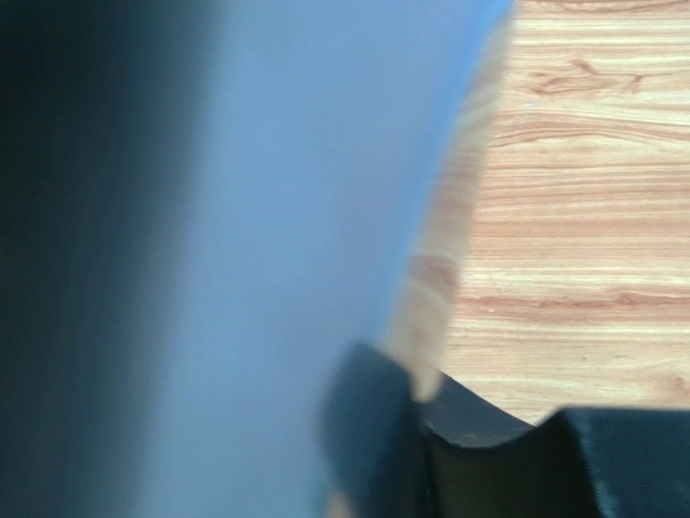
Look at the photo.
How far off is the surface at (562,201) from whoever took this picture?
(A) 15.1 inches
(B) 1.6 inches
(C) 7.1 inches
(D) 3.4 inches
(A)

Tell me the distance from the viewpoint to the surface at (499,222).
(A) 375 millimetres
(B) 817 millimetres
(A)

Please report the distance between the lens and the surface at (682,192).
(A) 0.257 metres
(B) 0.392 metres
(B)

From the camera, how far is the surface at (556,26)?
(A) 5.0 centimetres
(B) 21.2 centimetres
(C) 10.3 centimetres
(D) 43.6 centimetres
(D)

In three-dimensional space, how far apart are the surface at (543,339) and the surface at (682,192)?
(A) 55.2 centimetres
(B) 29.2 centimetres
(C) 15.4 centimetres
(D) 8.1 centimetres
(C)

